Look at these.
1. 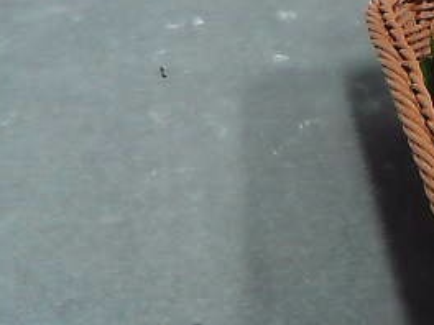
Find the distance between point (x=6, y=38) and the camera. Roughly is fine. 53 centimeters.
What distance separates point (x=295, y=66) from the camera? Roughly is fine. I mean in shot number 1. 48 centimeters.
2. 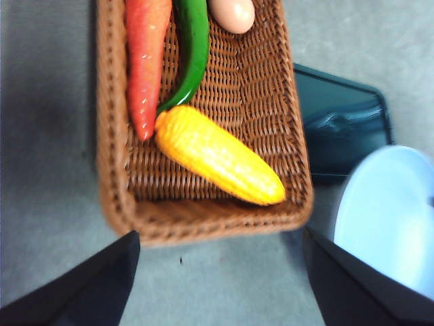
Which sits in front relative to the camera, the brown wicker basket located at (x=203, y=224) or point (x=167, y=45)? The brown wicker basket located at (x=203, y=224).
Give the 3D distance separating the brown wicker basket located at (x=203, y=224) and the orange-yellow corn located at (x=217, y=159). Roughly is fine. 6 centimeters.
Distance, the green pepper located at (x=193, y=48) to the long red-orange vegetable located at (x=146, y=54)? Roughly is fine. 5 centimeters.
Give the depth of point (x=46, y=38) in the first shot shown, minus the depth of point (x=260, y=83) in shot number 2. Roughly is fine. 19 centimeters.
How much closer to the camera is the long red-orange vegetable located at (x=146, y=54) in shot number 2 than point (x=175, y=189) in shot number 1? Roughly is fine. 10 centimeters.
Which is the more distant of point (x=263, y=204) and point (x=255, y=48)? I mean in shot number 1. Point (x=255, y=48).
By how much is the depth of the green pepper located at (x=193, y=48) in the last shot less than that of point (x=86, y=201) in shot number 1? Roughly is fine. 7 centimeters.
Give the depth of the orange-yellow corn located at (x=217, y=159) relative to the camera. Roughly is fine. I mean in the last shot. 26 centimeters.
